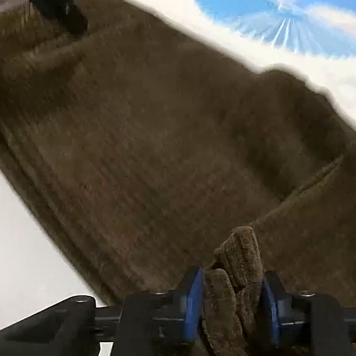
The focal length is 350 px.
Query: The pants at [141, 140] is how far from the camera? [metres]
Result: 0.268 metres
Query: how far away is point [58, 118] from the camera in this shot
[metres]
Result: 0.279 metres
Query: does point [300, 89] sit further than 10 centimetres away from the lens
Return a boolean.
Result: true
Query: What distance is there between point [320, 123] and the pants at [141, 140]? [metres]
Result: 0.142 metres
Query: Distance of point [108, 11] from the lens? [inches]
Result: 13.8 inches
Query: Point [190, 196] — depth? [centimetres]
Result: 24.0 centimetres
